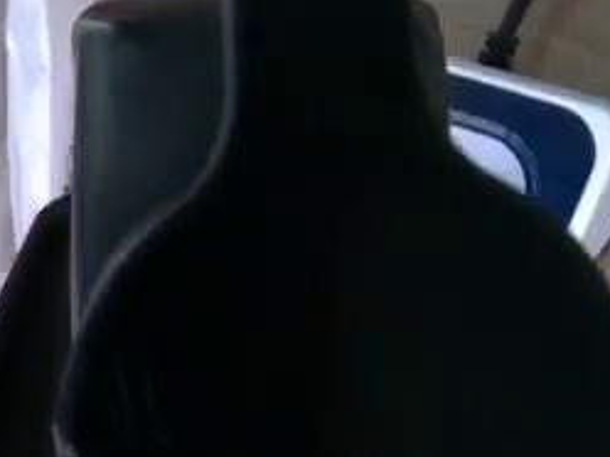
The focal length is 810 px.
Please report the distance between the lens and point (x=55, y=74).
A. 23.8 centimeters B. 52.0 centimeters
A. 23.8 centimeters
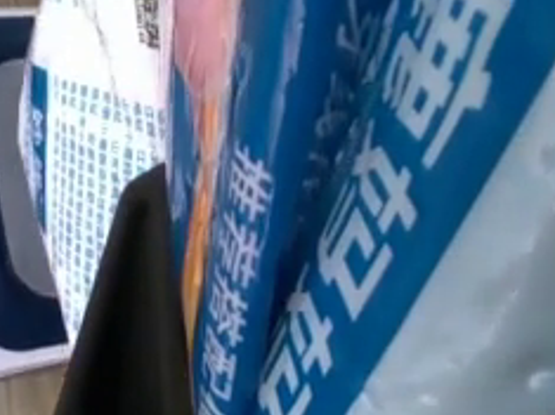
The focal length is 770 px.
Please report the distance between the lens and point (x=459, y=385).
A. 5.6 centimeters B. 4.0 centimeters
A. 5.6 centimeters
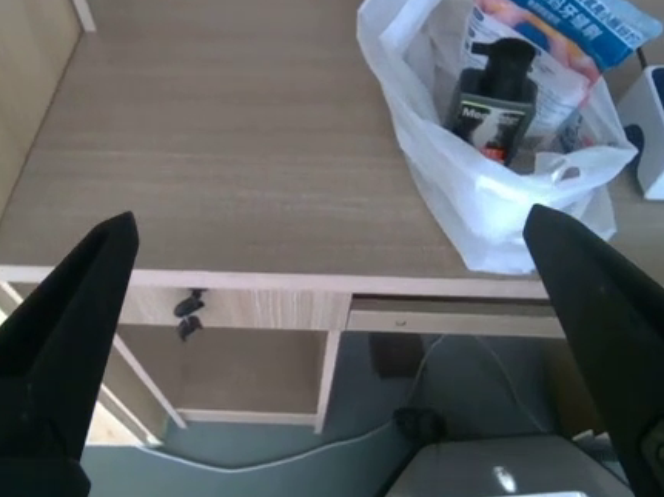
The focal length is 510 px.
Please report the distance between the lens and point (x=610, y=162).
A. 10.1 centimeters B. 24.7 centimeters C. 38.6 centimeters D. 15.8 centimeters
C. 38.6 centimeters
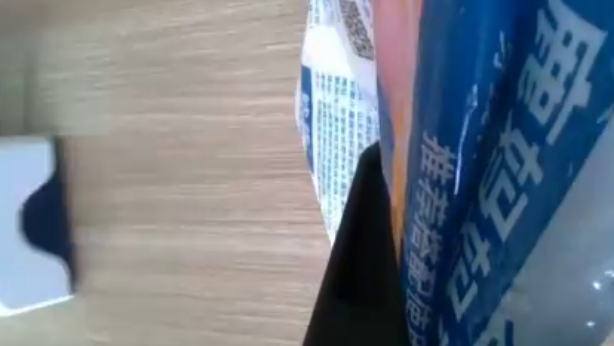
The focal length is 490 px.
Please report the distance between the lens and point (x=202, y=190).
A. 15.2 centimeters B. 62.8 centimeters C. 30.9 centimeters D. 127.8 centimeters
C. 30.9 centimeters
